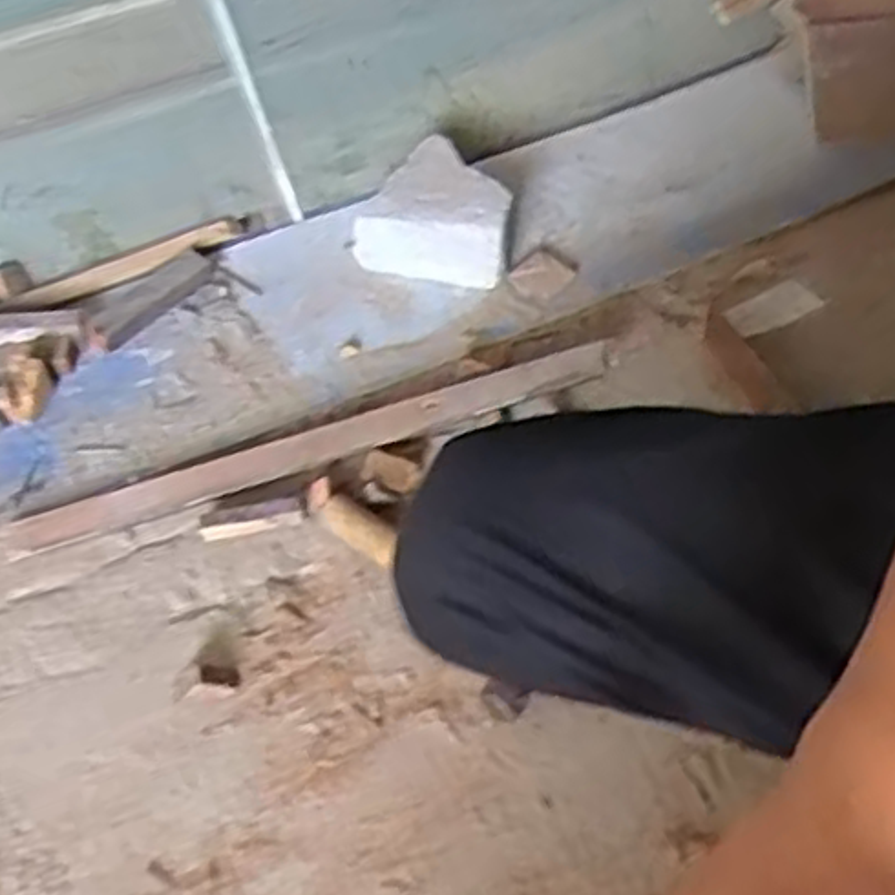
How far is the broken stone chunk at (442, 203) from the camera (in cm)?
100.0
